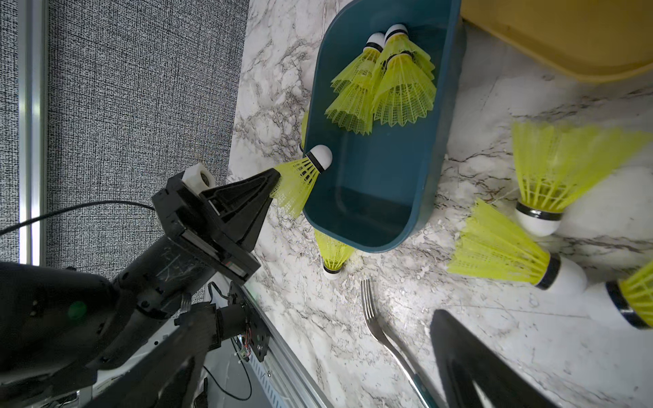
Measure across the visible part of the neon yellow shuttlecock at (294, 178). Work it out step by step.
True span ~ 7.0 cm
Opposite edges: (278, 205), (314, 147)
Span in the image = sqrt((314 - 278)**2 + (205 - 147)**2) = 68 px
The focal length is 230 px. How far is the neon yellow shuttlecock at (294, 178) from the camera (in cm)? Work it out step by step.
Depth = focal length * true span / span in the image = 230 * 7.0 / 68 = 23.7 cm
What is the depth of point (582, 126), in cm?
16.8
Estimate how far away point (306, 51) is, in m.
0.423
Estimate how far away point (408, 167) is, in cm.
26.3
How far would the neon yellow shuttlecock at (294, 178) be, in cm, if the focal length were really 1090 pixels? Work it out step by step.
Depth = focal length * true span / span in the image = 1090 * 7.0 / 68 = 112.2 cm
